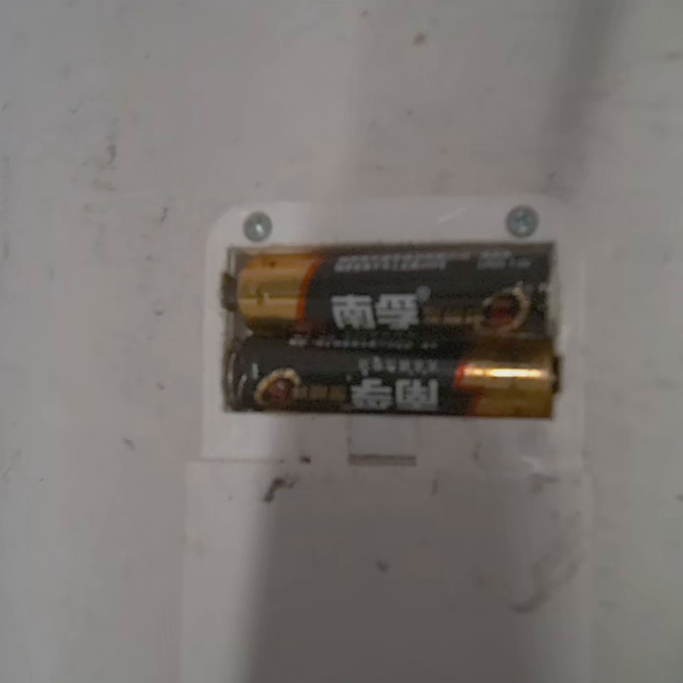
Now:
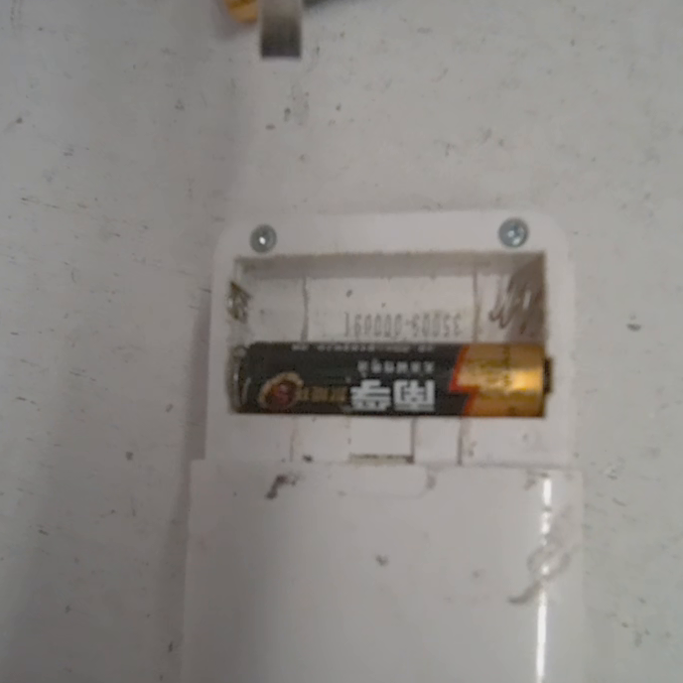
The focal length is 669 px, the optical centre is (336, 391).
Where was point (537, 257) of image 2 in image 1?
moved
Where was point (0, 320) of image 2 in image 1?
hidden
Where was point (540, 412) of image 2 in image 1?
moved
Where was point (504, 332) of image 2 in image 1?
moved
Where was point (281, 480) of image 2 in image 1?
moved
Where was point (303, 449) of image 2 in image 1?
moved
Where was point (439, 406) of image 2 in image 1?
moved
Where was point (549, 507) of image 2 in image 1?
moved
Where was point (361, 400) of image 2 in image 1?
moved
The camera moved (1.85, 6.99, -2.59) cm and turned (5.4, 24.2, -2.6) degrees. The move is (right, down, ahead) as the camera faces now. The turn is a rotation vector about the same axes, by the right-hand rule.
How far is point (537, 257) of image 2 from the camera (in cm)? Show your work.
Same point in image 1: it moved, so can't triangulate
Estimated depth ≈ 10.2 cm
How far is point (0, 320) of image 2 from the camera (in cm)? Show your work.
Same point in image 1: hidden, so can't triangulate
Estimated depth ≈ 13.4 cm
